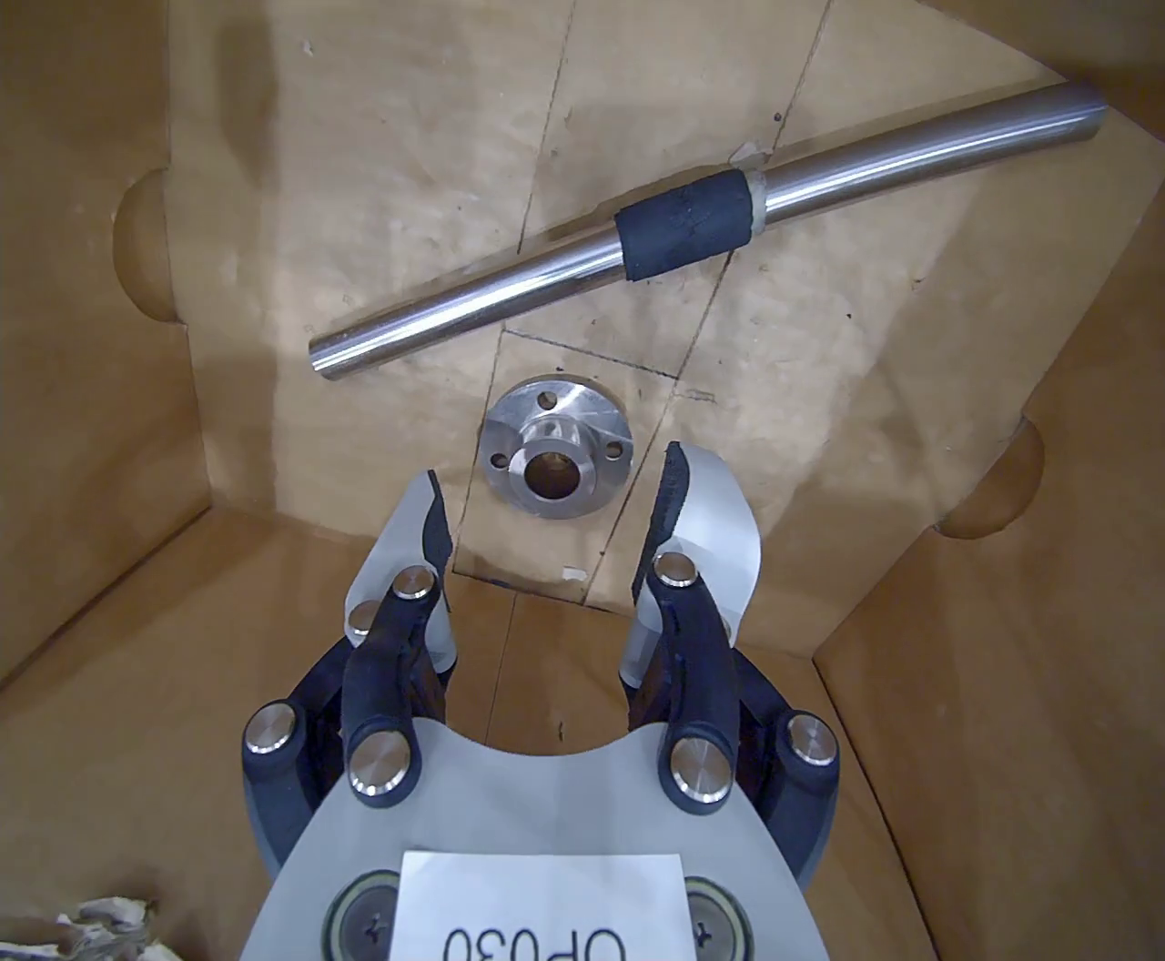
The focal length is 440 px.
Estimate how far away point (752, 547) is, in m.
0.088
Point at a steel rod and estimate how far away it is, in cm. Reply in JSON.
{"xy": [508, 286], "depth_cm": 12.1}
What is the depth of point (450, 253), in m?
0.130
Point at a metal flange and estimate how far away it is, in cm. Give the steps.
Position in the image: (555, 449)
Edges: (486, 418), (628, 474)
Apparent size = sqrt((628 - 486)**2 + (474 - 418)**2) = 153 px
Physical size ~ 5.4 cm
Distance from the camera = focal length * physical size / apparent size = 440 * 5.4 / 153 = 15.5 cm
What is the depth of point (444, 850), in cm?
5.0
